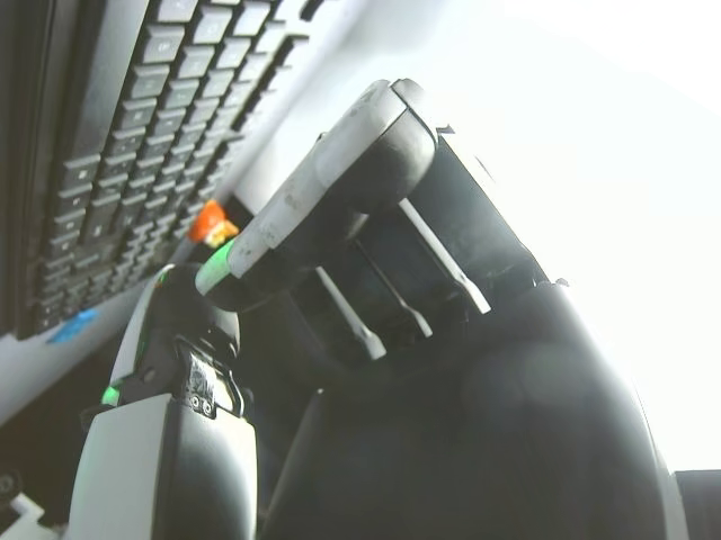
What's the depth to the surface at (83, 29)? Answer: 11.5 centimeters
